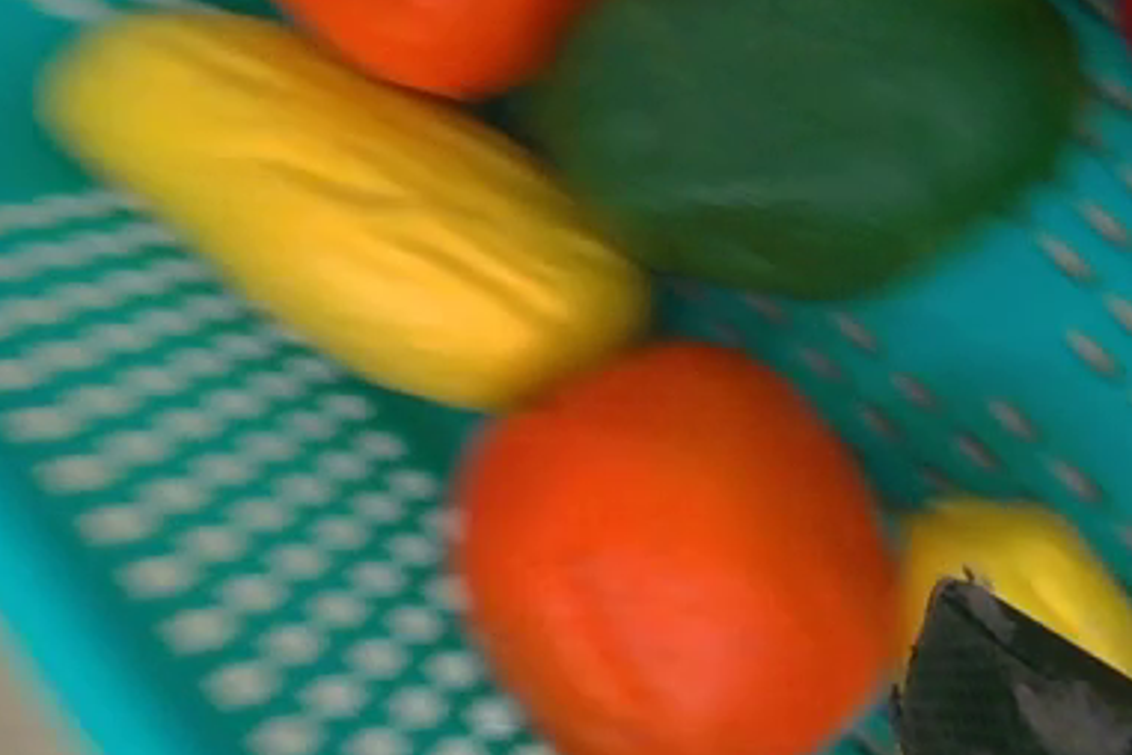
Prompt: Which direction, left or right, in the image should the green fruit seen at (806,90) be carried to place it onto the yellow fruit seen at (358,206)?
Response: Left.

Prompt: After a left-right flip of the image, is the yellow fruit seen at (358,206) to the right or left of the green fruit seen at (806,90)?
Response: Right.

Prompt: Mirror this picture across its horizontal midline: is the teal basket seen at (197,518) now left or right of centre?
Response: Left.

